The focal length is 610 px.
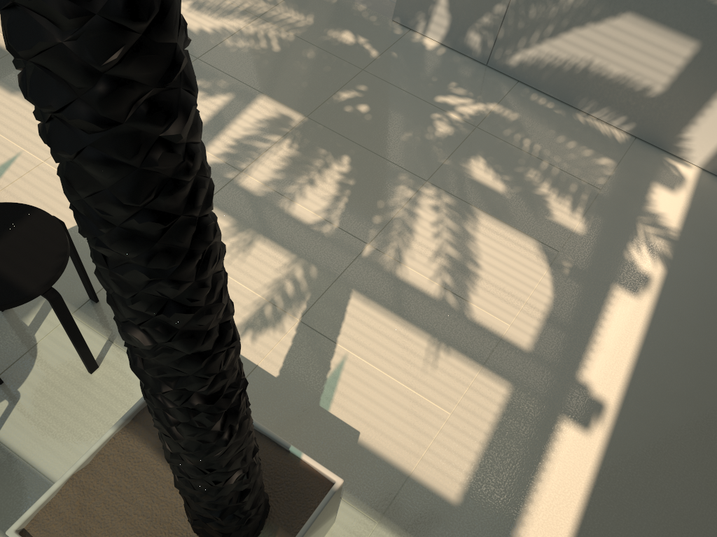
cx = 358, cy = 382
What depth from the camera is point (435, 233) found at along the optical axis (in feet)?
14.5

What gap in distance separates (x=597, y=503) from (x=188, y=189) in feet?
10.4

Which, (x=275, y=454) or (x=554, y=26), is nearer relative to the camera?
(x=275, y=454)

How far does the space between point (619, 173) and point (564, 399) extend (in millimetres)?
2267

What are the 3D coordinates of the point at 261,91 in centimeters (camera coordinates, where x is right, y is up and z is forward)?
(-80, 239, 501)

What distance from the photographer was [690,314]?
14.0 feet

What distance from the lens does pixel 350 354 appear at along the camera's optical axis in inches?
151

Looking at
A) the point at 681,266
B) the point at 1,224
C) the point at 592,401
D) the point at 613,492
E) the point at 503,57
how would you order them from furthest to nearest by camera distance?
the point at 503,57
the point at 681,266
the point at 592,401
the point at 613,492
the point at 1,224

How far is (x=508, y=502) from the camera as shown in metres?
3.45

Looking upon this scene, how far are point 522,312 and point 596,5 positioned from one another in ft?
8.80

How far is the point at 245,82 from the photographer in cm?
504

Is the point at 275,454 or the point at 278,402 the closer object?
the point at 275,454

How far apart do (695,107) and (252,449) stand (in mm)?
4808

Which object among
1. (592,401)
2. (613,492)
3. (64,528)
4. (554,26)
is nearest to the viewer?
(64,528)

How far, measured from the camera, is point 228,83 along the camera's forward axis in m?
5.01

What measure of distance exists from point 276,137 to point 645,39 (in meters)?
2.98

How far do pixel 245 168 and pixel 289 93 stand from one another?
3.13 feet

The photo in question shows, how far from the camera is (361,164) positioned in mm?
4691

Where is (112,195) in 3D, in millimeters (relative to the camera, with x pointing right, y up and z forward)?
(-378, 287, 938)

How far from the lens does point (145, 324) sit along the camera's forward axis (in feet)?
4.00

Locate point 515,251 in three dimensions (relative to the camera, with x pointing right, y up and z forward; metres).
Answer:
(1.13, 0.94, 4.40)

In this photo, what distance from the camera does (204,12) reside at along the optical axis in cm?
546

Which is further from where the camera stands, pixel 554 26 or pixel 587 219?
pixel 554 26
